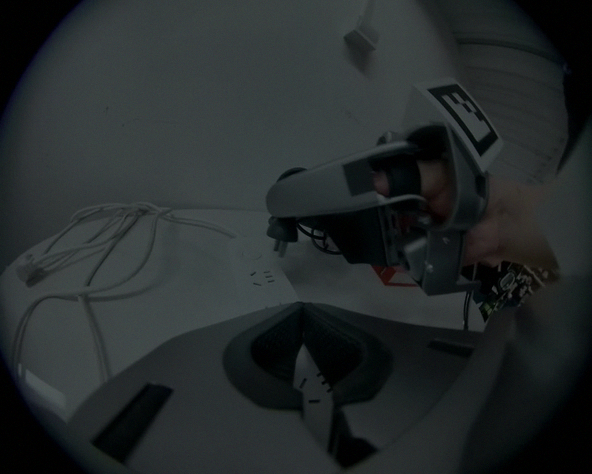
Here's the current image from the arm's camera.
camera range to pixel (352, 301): 172 millimetres
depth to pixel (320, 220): 123 millimetres
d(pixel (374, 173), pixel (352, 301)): 163 millimetres
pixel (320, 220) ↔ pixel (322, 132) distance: 307 millimetres
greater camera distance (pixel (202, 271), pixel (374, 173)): pixel (202, 271)
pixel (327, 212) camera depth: 81 millimetres
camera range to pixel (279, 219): 115 millimetres
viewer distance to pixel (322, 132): 301 millimetres
